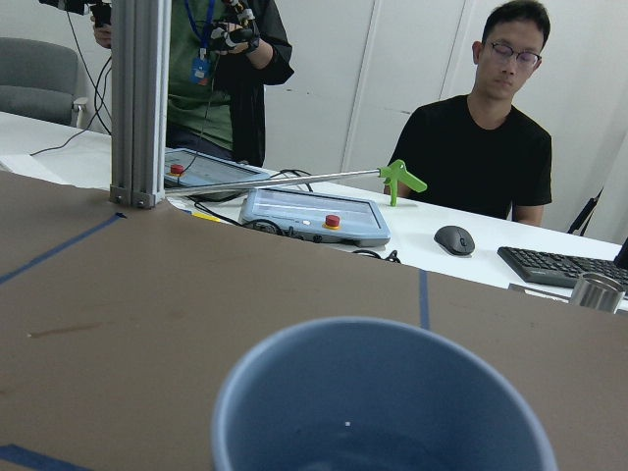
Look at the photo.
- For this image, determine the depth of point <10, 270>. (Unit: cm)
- 43.6 cm or so.
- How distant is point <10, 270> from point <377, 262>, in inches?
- Just about 16.1 in.
